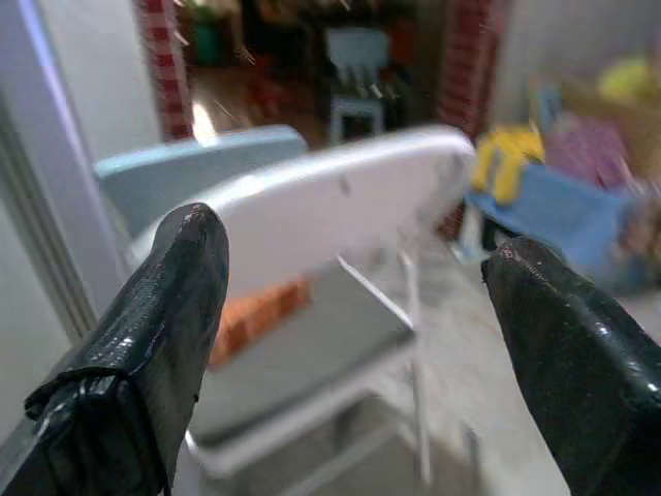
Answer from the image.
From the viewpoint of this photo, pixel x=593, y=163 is 103.7 centimeters away.
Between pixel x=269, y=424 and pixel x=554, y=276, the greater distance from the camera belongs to pixel x=269, y=424.
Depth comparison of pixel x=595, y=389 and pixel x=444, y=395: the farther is pixel x=444, y=395.
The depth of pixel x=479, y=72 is 123.3 centimeters.
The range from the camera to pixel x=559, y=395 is 7.3 centimeters.
